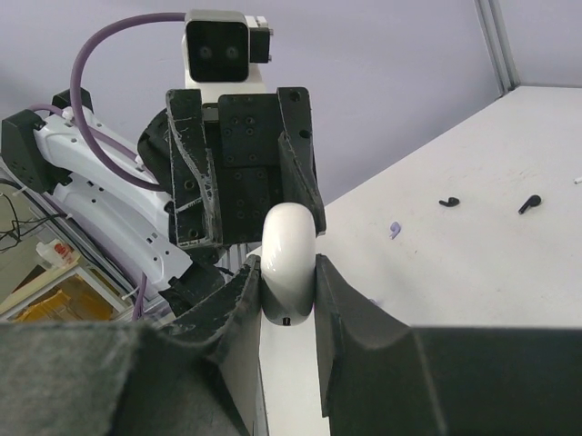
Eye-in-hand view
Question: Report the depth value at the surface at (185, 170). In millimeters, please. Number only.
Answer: 218

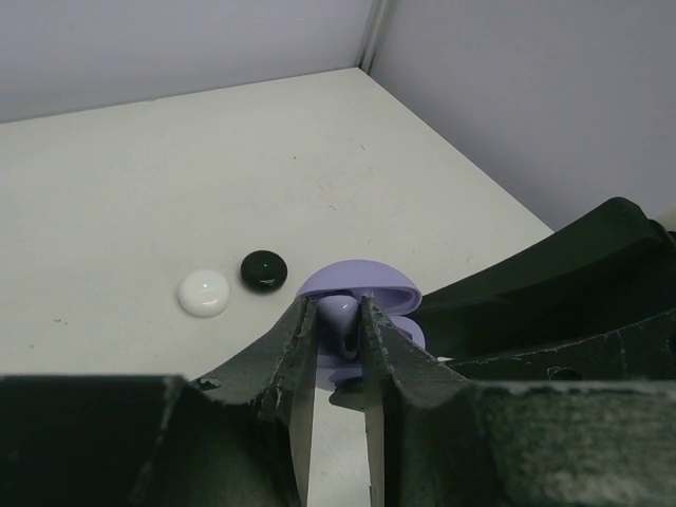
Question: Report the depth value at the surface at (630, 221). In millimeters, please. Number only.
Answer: 142

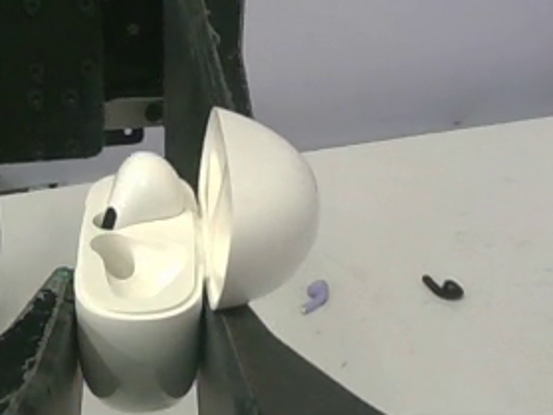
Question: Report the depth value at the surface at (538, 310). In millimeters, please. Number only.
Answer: 585

